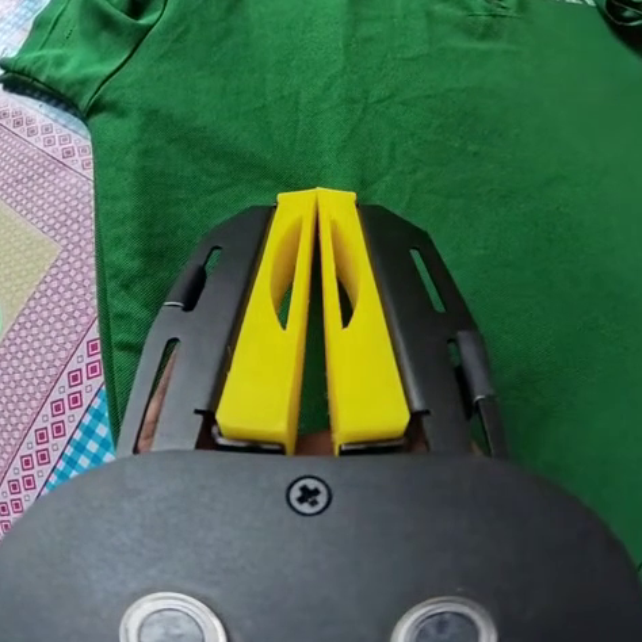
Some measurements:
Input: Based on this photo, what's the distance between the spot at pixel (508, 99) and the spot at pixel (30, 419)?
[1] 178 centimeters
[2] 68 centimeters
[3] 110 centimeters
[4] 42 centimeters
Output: 4
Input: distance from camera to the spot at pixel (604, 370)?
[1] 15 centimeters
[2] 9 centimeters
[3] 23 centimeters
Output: 3
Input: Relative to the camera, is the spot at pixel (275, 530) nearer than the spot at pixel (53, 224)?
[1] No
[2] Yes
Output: 2
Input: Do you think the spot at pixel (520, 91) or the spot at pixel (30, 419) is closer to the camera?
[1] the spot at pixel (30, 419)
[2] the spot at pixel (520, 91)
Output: 1
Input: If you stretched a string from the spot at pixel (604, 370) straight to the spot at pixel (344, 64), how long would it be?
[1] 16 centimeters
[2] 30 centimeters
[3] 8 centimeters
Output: 2
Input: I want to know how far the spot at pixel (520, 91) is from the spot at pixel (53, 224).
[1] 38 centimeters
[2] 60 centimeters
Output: 1
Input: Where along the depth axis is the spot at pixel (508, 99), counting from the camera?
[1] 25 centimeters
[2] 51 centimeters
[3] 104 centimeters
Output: 1
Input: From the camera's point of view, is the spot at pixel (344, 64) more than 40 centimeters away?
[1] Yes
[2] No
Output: 2
